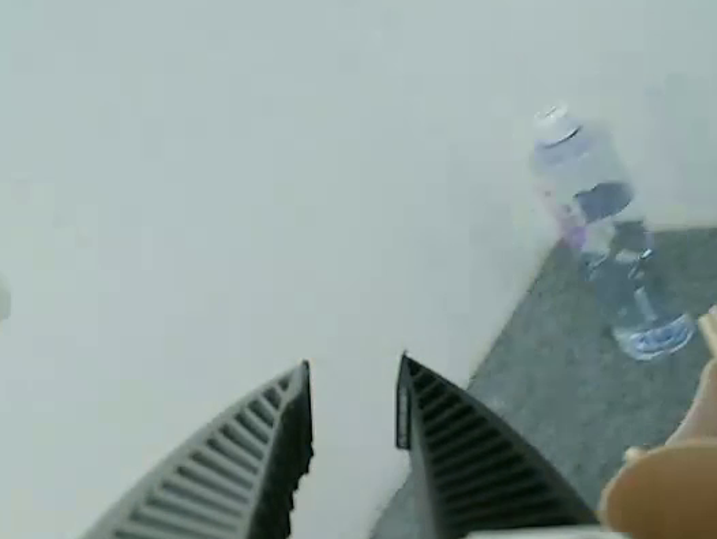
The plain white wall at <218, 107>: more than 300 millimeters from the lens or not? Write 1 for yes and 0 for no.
1
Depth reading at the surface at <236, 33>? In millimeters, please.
around 519 millimeters
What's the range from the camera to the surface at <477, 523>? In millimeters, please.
around 82 millimeters
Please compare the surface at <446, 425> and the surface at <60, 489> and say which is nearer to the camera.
the surface at <446, 425>
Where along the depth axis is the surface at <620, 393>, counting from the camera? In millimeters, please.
around 505 millimeters
